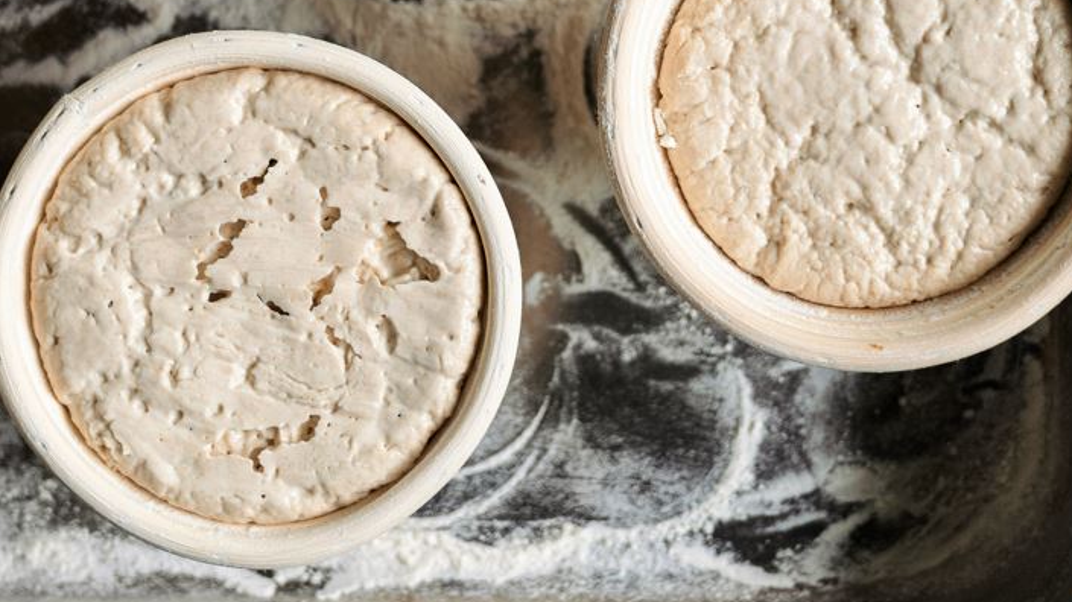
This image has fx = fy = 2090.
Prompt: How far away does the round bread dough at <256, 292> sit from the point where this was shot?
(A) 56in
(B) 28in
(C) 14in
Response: (B)

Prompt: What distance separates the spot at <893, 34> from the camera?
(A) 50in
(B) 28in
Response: (B)

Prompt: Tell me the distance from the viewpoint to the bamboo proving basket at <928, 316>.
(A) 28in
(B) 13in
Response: (A)

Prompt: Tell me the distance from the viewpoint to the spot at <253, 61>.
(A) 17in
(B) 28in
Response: (B)

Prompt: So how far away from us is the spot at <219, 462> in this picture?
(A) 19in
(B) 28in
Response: (B)

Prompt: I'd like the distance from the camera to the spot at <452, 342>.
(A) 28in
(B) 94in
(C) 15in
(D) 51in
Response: (A)

